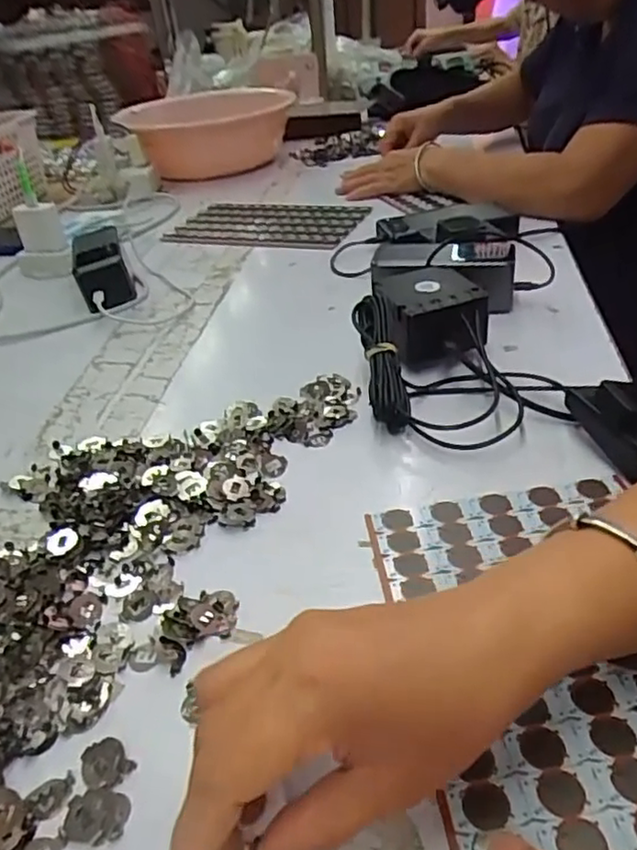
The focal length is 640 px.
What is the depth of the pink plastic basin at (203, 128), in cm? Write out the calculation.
Endpoints: (116, 124), (294, 93)
Real span ≈ 34.6 cm
Span in the image = √((294 − 116)² + (124 − 93)²) = 181 px
Depth = focal length × real span / span in the image = 640 × 34.6 / 181 = 122.3 cm
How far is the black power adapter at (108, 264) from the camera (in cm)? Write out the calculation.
Endpoints: (87, 232), (113, 309)
Real span ≈ 9.1 cm
Span in the image = √((113 − 87)² + (309 − 232)²) = 81 px
Depth = focal length × real span / span in the image = 640 × 9.1 / 81 = 71.9 cm
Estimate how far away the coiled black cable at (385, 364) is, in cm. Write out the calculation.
Endpoints: (363, 298), (397, 433)
Real span ≈ 10.3 cm
Span in the image = √((397 − 363)² + (433 − 298)²) = 139 px
Depth = focal length × real span / span in the image = 640 × 10.3 / 139 = 47.4 cm
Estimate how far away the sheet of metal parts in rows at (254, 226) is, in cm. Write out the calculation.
Endpoints: (162, 240), (370, 208)
Real span ≈ 29.4 cm
Span in the image = √((370 − 162)² + (240 − 208)²) = 210 px
Depth = focal length × real span / span in the image = 640 × 29.4 / 210 = 89.6 cm
